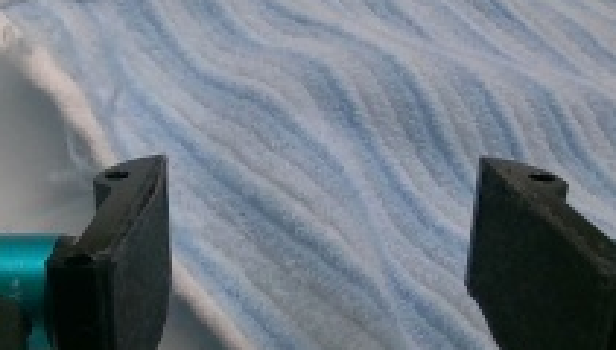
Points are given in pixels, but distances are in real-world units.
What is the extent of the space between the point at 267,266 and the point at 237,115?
0.166ft

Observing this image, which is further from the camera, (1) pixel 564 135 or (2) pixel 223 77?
(1) pixel 564 135

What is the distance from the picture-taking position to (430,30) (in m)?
0.20

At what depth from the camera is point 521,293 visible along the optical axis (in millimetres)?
91

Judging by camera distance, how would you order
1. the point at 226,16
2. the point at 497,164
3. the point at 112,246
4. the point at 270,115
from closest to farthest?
the point at 112,246 < the point at 497,164 < the point at 270,115 < the point at 226,16

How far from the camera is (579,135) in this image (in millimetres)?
189

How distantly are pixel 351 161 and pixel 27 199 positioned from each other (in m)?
0.08

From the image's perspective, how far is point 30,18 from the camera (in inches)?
6.03

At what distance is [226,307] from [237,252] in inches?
0.56

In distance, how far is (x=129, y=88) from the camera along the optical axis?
15.3cm

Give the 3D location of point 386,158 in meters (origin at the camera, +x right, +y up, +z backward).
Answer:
(0.020, 0.004, -0.163)

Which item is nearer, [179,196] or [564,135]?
[179,196]

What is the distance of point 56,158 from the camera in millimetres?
135

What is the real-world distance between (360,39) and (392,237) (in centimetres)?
7.3

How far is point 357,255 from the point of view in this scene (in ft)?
0.40

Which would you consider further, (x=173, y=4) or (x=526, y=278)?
(x=173, y=4)

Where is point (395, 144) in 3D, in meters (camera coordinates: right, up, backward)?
(0.022, 0.008, -0.167)

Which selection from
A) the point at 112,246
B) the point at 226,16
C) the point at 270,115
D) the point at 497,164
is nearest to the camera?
the point at 112,246

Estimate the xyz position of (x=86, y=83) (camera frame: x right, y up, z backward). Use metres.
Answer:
(-0.052, 0.022, -0.146)

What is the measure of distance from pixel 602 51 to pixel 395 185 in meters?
0.11

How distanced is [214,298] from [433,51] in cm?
11.6

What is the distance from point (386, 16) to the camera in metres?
0.20

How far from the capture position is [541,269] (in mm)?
86
